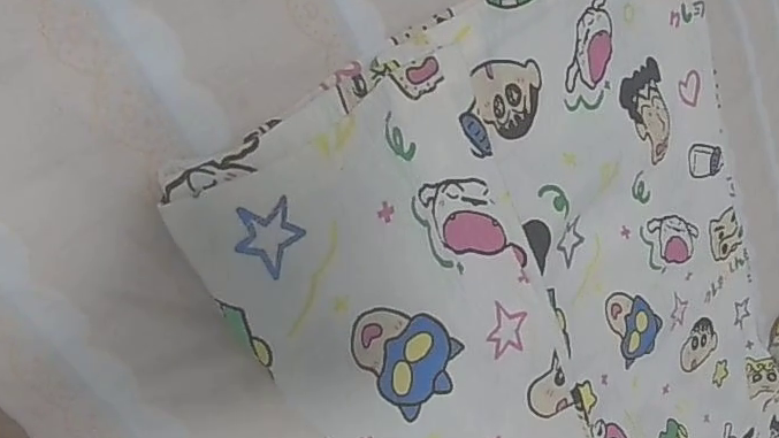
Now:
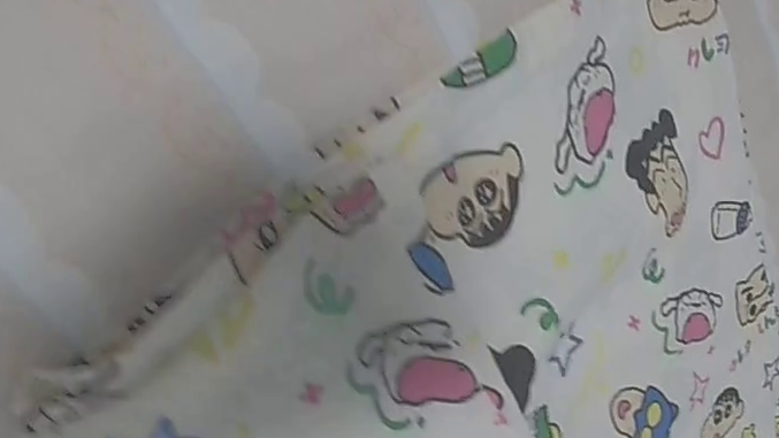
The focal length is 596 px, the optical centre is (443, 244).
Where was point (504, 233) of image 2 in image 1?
[526, 131]
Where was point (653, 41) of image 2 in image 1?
[642, 1]
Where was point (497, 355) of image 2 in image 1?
[521, 222]
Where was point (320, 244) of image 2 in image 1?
[396, 101]
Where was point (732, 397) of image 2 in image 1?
[707, 327]
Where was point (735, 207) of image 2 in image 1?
[709, 151]
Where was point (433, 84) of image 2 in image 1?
[479, 1]
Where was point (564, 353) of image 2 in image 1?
[569, 245]
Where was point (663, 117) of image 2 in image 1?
[650, 64]
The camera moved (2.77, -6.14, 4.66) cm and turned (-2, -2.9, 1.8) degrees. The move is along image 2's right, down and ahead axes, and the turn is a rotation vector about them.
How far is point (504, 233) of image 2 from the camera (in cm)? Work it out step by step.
In image 1: (526, 131)
Lens distortion: small
With the camera's turn undone = (526, 131) rotated by (2, 2.9, -1.8) degrees = (554, 105)
Disparity in y = 105 - 233 = -128 px
Pixels from centre = 105 - 244 = -139 px
Depth = (focal length · move down - pixels from centre · move ahead) / disparity = (596 · (-6.14) - (-139) · 4.66) / (-128) = (-3659.44 - (-647.74)) / (-128) = -3011.7 / (-128) = 23.5 cm
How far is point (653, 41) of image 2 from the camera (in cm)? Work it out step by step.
In image 1: (642, 1)
Lens distortion: too large to triangulate
Depth by eye ≈ 26.9 cm
